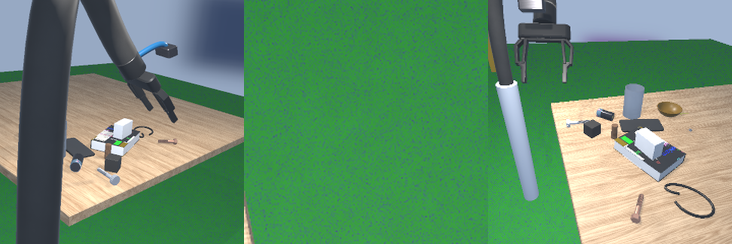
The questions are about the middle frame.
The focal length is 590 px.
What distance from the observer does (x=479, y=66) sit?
1283mm

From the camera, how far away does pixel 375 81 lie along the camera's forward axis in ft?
4.112

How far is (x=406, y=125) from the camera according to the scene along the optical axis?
1220 mm

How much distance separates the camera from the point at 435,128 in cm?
122.2
